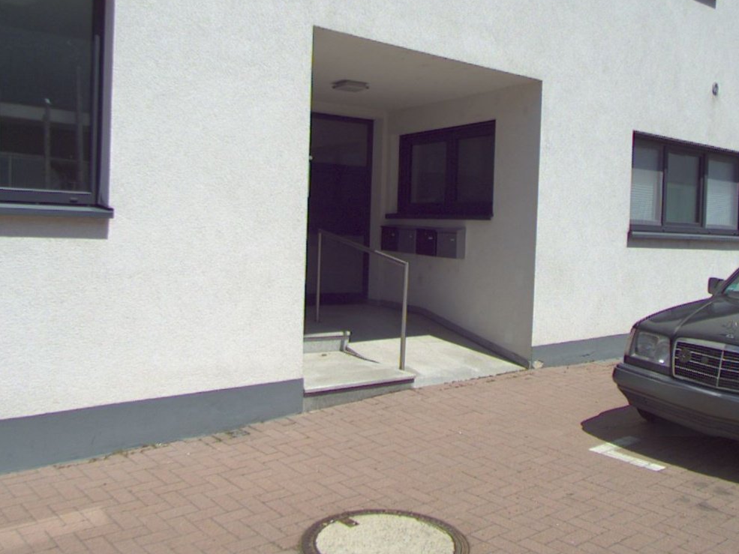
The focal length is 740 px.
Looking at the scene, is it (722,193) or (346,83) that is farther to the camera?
(722,193)

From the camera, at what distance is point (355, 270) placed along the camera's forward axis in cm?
1005

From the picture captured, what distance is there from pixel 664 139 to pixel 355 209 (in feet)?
12.3

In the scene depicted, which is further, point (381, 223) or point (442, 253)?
point (381, 223)

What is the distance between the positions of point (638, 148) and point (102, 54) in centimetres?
604

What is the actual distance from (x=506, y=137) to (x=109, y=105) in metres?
4.18

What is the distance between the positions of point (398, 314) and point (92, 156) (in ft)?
14.9

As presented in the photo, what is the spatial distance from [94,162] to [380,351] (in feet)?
10.7

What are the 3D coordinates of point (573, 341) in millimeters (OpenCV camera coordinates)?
(2052, 619, 7499)

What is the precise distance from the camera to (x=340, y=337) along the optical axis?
7043mm

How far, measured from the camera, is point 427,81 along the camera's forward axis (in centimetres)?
734

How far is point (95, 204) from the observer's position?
181 inches

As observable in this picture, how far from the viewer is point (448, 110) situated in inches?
323

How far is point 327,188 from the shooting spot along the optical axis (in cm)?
915

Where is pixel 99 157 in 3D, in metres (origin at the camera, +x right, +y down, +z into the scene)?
(-1.68, -0.72, 4.63)

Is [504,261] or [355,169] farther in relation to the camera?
[355,169]

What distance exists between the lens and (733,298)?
5.55 m

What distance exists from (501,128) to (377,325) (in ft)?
7.68

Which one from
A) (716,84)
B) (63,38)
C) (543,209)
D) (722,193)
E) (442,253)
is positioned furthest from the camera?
(722,193)

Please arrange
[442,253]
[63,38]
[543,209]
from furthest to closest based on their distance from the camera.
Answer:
[442,253], [543,209], [63,38]

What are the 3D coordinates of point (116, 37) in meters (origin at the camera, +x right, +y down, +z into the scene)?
(-1.54, -1.40, 4.48)

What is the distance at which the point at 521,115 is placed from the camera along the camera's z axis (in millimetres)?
7243

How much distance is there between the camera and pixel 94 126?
4.48 metres
